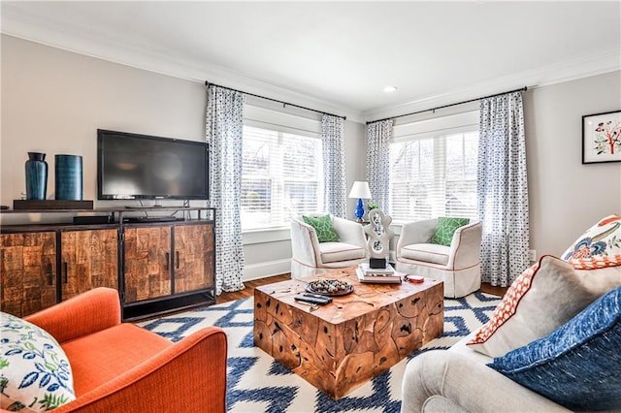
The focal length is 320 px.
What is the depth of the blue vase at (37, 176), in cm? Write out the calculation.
Opposite edges: (36, 152), (36, 200)
Actual span ≈ 36.4 cm
Span in pixels = 200 - 152 = 48 px
Distance = focal length * actual span / span in pixels = 320 * 36.4 / 48 = 242.7 cm
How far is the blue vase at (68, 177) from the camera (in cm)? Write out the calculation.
Opposite edges: (68, 154), (68, 200)
Actual span ≈ 37.2 cm
Span in pixels = 200 - 154 = 46 px
Distance = focal length * actual span / span in pixels = 320 * 37.2 / 46 = 258.8 cm
